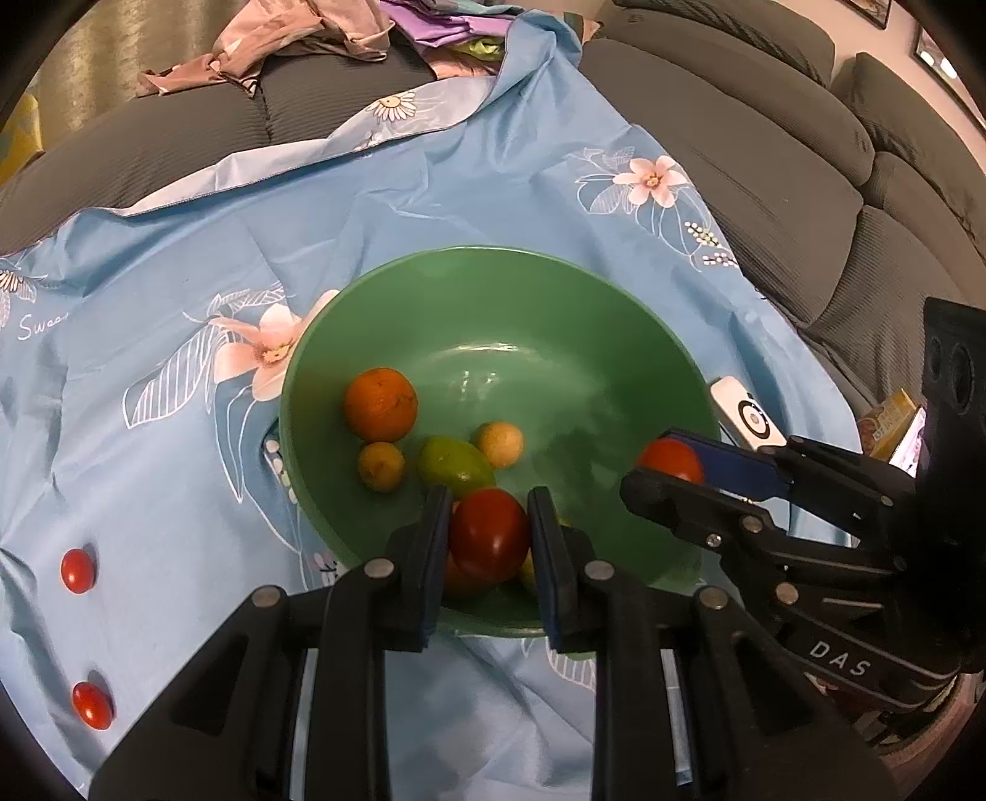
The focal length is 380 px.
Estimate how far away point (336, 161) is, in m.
0.389
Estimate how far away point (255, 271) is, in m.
0.267
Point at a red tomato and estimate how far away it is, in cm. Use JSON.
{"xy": [665, 455], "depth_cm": 12.8}
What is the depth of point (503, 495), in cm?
11.4
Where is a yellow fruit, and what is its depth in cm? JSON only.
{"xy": [381, 463], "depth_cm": 18.7}
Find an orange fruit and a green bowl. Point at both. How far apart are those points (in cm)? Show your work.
Orange fruit: at (381, 398), depth ≈ 19.2 cm
Green bowl: at (529, 340), depth ≈ 25.5 cm
Gap across the image ≈ 9.2 cm
Depth gap = 25.5 − 19.2 = 6.3 cm
Total distance = √(gap across the image² + depth gap²) = √(9.2² + 6.3²) = 11.2 cm
